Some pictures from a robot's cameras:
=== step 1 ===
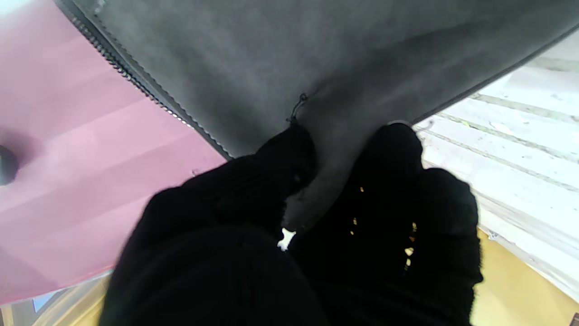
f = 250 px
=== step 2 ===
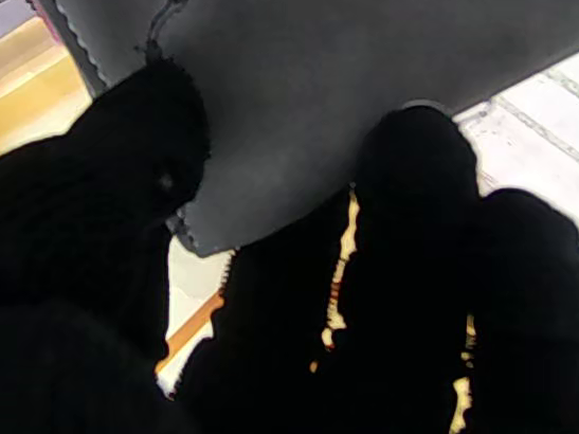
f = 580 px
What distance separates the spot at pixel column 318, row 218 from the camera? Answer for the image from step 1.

Somewhere near 12.4 cm.

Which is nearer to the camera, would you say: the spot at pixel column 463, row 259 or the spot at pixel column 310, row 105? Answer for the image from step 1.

The spot at pixel column 463, row 259 is the nearer one.

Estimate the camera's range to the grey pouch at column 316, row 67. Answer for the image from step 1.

Roughly 12.4 cm.

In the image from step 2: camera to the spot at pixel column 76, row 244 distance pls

I'd say 7.1 cm.

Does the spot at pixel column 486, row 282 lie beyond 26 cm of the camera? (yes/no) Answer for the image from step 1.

yes

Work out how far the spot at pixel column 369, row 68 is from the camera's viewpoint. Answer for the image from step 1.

11.6 cm, roughly.

